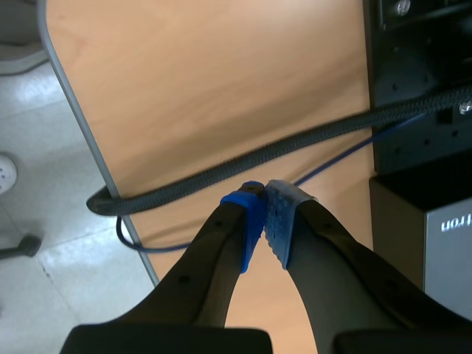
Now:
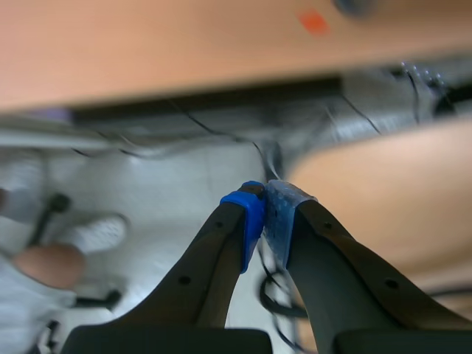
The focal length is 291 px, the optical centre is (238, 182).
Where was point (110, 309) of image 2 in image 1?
[32, 255]
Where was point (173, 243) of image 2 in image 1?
[80, 173]
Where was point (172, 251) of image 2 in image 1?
[81, 181]
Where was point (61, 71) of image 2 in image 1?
out of view
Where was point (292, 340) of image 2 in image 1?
[132, 242]
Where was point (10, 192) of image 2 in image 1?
out of view
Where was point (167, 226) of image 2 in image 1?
[66, 156]
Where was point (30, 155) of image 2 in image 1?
out of view
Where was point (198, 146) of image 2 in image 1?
hidden
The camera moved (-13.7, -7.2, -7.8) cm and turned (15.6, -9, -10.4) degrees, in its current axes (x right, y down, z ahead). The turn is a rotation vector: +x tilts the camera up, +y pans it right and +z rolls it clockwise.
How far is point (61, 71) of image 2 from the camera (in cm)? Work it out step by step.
Same point in image 1: out of view, so can't triangulate
Estimated depth: about 31.9 cm
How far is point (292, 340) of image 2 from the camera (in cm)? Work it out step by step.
Same point in image 1: (132, 242)
Lens distortion: small
Without the rotation = (132, 242) rotated by (-15.6, 9, 10.4) degrees = (158, 308)
Disparity in x = 158 - 292 = -134 px
Pixels from centre = 158 - 238 = -80 px
Depth = (focal length * move right - pixels from centre * move ahead) / disparity = (291 * (-13.7) - (-80) * (-7.8)) / (-134) = (-3986.7 - 624) / (-134) = -4610.7 / (-134) = 34.4 cm
